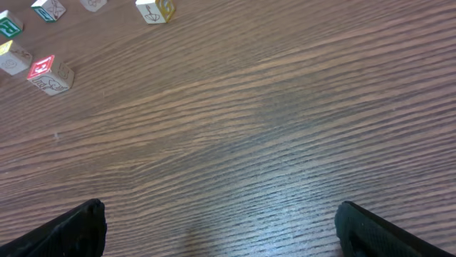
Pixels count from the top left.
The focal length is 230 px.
- Ignore everything else; how wide is the red-faced cube located at (51, 76)? Tell me briefly.
- The red-faced cube located at (51, 76) is roughly 4.8 cm across.
- For the pale cream cube located at (15, 56) and the teal-faced cube located at (11, 25), which is farther from the camera? Use a full sentence.
- Between the teal-faced cube located at (11, 25) and the pale cream cube located at (15, 56), the one that lies farther from the camera is the teal-faced cube.
- Next, the distance between the teal-faced cube located at (11, 25) and the red-faced cube located at (51, 76). Use a full sentence.
- The straight-line distance between the teal-faced cube located at (11, 25) and the red-faced cube located at (51, 76) is 27.0 cm.
